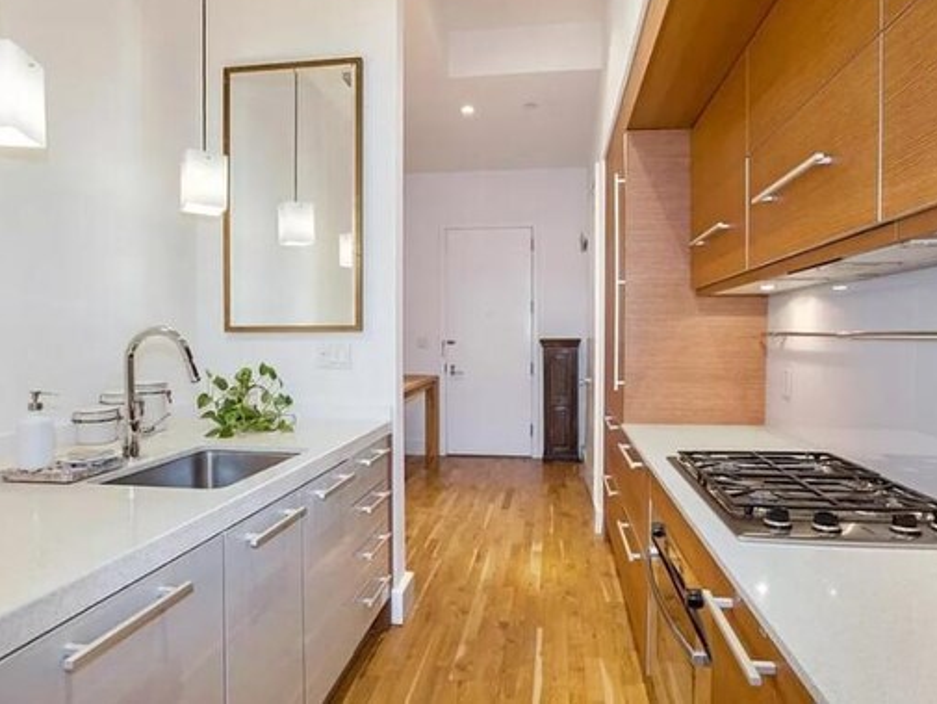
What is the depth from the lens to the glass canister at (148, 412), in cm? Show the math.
Edges: (98, 401), (172, 401)
Actual size across the line of sight ≈ 24.0 cm
Size in the image = 172 - 98 = 74 px
Focal length ≈ 580 px
Depth = focal length * actual size / size in the image = 580 * 24.0 / 74 = 188.1 cm
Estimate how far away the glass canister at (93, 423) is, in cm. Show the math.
Edges: (71, 425), (121, 425)
Actual size across the line of sight ≈ 14.6 cm
Size in the image = 121 - 71 = 50 px
Depth = focal length * actual size / size in the image = 580 * 14.6 / 50 = 169.4 cm
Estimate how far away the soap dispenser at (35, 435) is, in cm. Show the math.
Edges: (36, 389), (34, 470)
Actual size across the line of sight ≈ 19.1 cm
Size in the image = sqrt((36 - 34)^2 + (470 - 389)^2) = 81 px
Depth = focal length * actual size / size in the image = 580 * 19.1 / 81 = 136.8 cm
